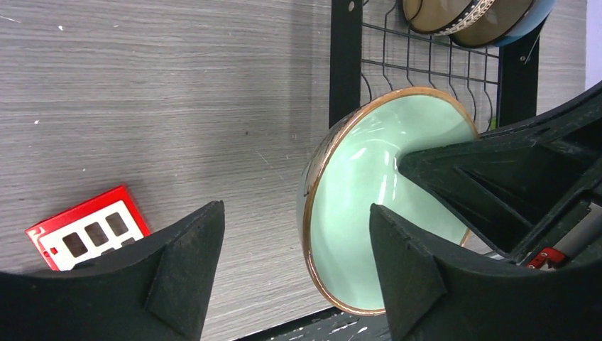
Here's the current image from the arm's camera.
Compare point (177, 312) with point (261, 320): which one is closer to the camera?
Point (177, 312)
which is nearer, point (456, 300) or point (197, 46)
Point (456, 300)
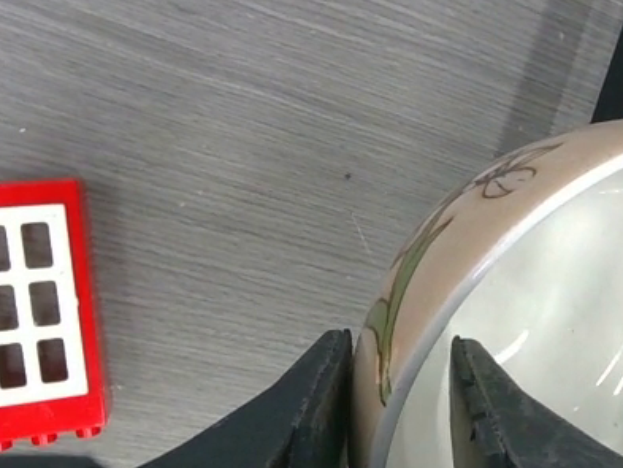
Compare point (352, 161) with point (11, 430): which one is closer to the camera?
Point (11, 430)
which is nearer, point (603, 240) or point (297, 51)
Point (603, 240)
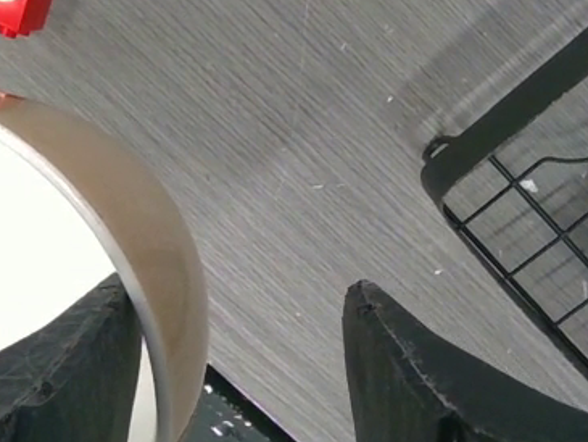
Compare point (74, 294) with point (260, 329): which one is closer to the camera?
Point (74, 294)
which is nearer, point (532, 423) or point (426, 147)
Point (532, 423)
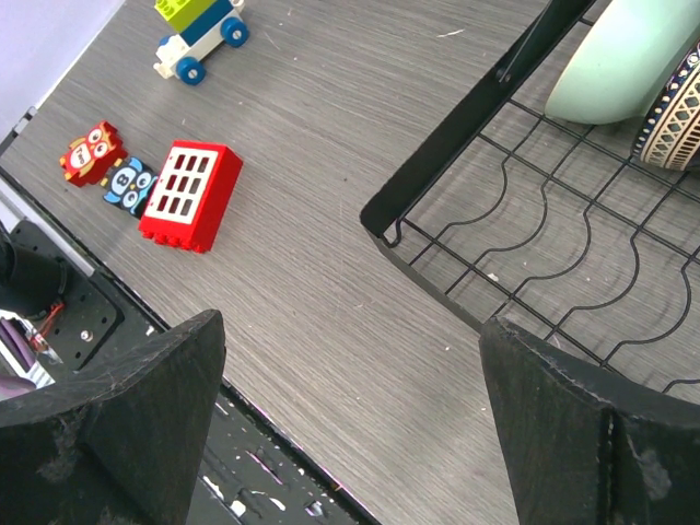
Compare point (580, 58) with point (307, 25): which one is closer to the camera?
Point (580, 58)
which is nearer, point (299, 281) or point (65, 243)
Point (299, 281)
